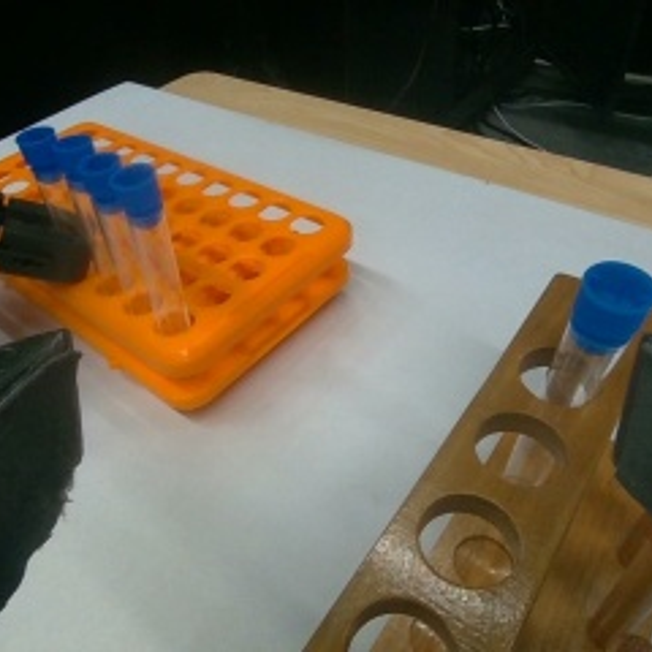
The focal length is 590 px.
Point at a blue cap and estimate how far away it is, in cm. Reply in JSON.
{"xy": [618, 297], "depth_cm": 13.2}
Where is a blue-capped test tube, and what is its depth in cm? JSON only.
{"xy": [134, 183], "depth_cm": 20.3}
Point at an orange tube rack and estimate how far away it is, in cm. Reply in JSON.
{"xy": [262, 245], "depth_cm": 29.1}
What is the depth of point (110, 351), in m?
0.283
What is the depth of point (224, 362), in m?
0.269
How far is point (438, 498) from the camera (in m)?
0.143
